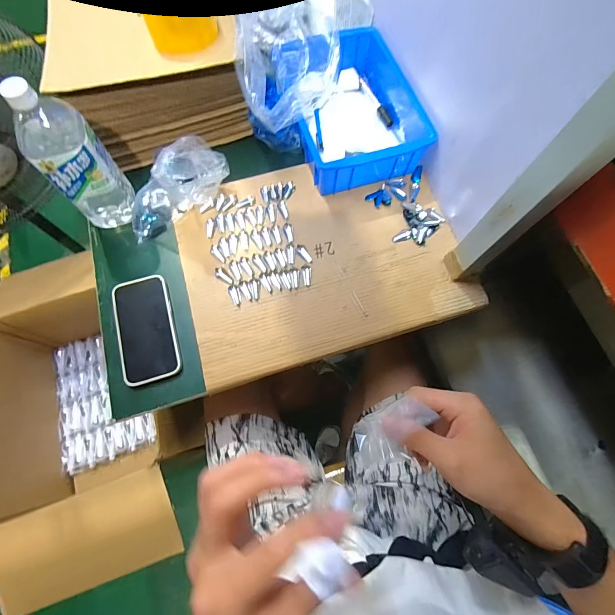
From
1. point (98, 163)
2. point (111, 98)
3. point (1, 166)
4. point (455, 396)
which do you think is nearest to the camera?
point (455, 396)

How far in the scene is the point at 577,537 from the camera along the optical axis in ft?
0.80

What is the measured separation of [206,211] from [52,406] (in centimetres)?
63.1

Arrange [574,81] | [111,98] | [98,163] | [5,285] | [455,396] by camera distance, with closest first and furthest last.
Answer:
[455,396], [574,81], [98,163], [111,98], [5,285]

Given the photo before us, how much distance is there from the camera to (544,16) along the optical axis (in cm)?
33.9

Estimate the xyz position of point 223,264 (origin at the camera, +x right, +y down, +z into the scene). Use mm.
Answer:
(-138, -71, 543)

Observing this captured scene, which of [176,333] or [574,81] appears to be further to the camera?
[176,333]

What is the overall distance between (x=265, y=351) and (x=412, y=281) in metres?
0.27

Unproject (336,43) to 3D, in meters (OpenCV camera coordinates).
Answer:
(0.046, -0.422, 0.526)

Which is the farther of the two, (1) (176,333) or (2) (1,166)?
(2) (1,166)

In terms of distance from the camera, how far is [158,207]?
56.9 cm

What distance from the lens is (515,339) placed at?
0.83 meters

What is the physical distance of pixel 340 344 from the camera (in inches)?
20.28

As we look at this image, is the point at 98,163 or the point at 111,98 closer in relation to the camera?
the point at 98,163

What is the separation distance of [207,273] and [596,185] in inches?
20.30

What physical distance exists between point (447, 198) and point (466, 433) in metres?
0.44

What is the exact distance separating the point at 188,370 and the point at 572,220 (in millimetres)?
542

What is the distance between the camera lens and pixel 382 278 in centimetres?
54.6

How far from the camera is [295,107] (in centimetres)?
54.3

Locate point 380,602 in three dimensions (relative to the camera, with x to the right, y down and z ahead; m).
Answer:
(0.074, 0.296, 0.330)

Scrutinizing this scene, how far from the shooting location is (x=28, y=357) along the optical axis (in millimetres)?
750

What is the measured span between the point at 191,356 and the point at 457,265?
43.9cm

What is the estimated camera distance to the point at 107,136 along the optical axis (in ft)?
1.79
